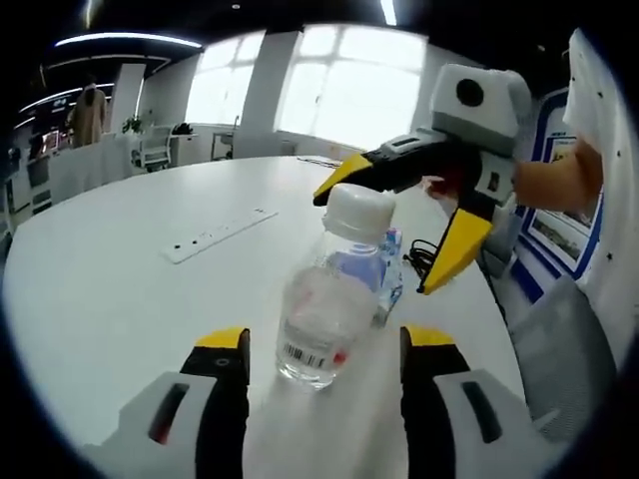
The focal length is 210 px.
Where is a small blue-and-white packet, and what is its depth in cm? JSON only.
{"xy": [391, 267], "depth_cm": 37.9}
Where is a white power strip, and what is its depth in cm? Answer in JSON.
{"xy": [220, 235], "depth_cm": 35.5}
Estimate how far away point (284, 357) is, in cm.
13.3
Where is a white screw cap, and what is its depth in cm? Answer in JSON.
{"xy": [359, 212], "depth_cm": 9.1}
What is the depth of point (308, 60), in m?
2.11
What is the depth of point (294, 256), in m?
0.35
